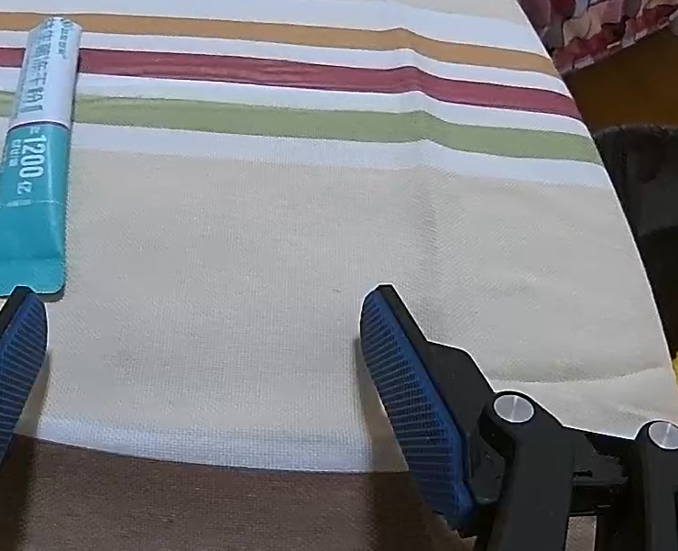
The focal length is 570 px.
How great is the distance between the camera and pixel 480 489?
0.08 meters

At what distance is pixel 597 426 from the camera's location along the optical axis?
12.9 centimetres

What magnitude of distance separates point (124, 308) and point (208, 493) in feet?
0.16

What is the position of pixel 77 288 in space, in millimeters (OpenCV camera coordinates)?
(-62, 5, 126)

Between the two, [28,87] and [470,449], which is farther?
[28,87]

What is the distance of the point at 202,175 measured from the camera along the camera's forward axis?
0.15m

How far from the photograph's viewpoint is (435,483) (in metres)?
0.08

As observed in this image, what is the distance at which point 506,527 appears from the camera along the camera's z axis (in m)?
0.07

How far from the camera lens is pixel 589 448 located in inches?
3.37

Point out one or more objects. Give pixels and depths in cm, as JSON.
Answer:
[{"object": "teal tube", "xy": [32, 169], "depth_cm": 13.1}]

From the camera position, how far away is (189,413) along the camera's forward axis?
0.12 meters

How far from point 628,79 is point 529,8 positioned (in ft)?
2.79

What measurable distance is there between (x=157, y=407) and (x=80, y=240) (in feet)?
0.16

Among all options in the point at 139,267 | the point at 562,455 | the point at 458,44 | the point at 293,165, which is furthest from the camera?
the point at 458,44

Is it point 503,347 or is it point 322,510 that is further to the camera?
point 503,347

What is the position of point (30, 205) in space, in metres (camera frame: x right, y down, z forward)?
(-0.078, -0.016, 0.128)

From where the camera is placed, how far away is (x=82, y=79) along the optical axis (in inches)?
6.18

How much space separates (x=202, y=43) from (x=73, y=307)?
100 mm
